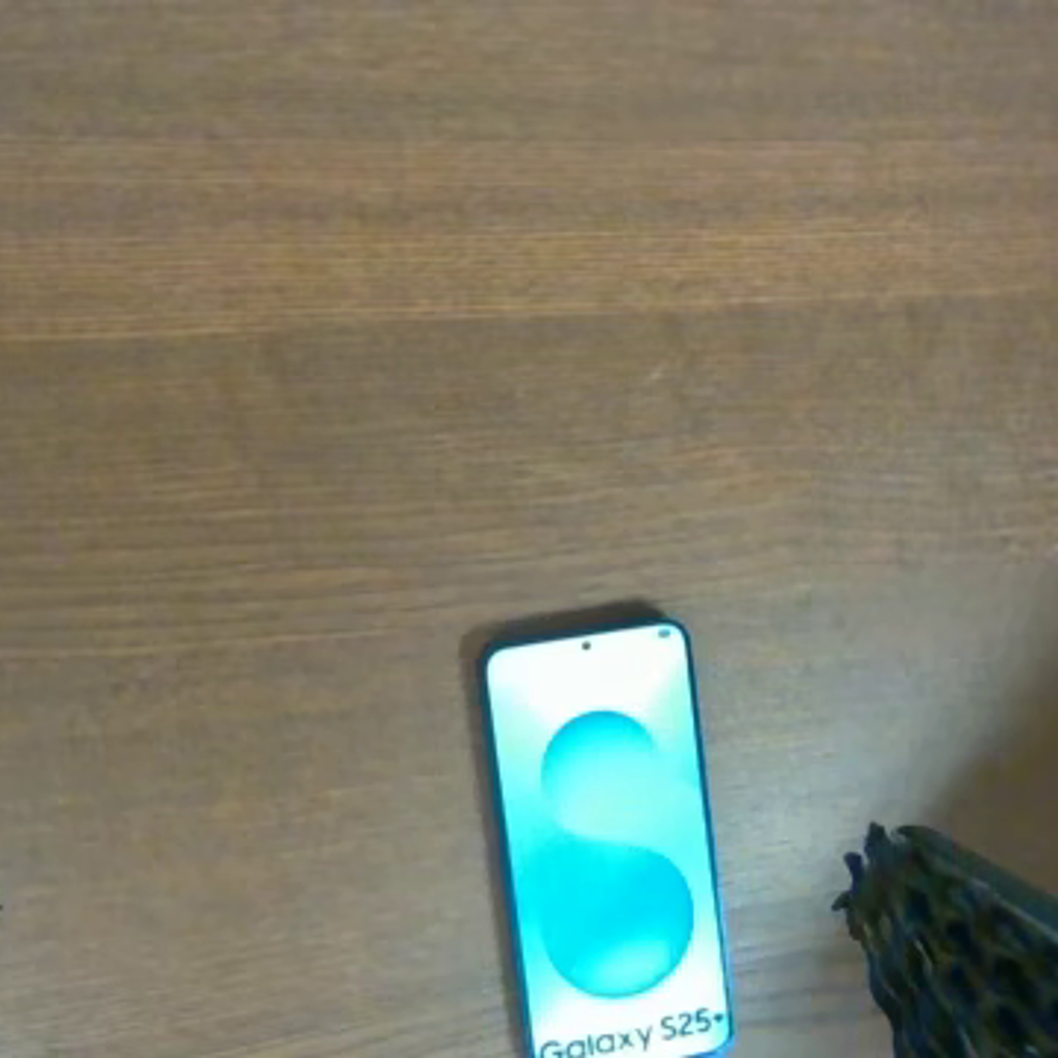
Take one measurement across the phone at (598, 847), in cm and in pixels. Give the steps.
Real size ≈ 7.3 cm
Edges: (507, 858), (709, 834)
Size in the image = sqrt((709 - 507)^2 + (858 - 834)^2) = 203 px
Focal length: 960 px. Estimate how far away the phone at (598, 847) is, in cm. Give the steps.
Distance from the camera = focal length * real size / size in the image = 960 * 7.3 / 203 = 34.5 cm
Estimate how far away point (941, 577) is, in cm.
36.3
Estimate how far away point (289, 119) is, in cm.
32.0
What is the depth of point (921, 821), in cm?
36.2
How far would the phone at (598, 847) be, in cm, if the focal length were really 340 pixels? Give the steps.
Distance from the camera = focal length * real size / size in the image = 340 * 7.3 / 203 = 12.2 cm
